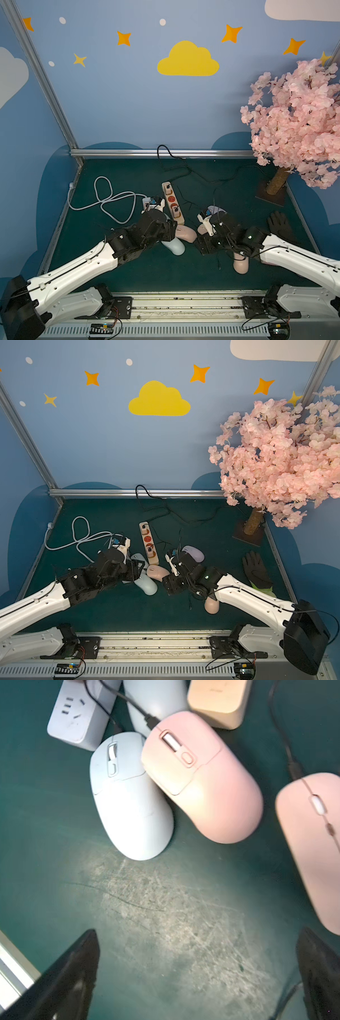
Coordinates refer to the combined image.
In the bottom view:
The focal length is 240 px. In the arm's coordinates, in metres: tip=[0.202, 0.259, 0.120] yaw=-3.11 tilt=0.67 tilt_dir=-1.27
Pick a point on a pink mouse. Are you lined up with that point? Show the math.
Pink mouse: at (202, 778)
Where the gripper would land if lowered straight down: (219, 904)
Offset right in the image ≈ -0.007 m
Offset up in the image ≈ 0.091 m
Image right, in the arm's axes = (cos(yaw), sin(yaw)) = (cos(-3.11), sin(-3.11)) = (-1.000, -0.032)
Image up, in the arm's axes = (-sin(yaw), cos(yaw)) = (0.032, -1.000)
Move = offset right * image right + offset up * image up = -0.007 * (-1.000, -0.032) + 0.091 * (0.032, -1.000) = (0.010, -0.091) m
Goal = tip + move = (0.202, 0.259) + (0.010, -0.091) = (0.212, 0.168) m
Length of the move = sqrt(0.010^2 + (-0.091)^2) = 0.092 m
Lined up (within 0.02 m)? 0.092 >= 0.02, so no
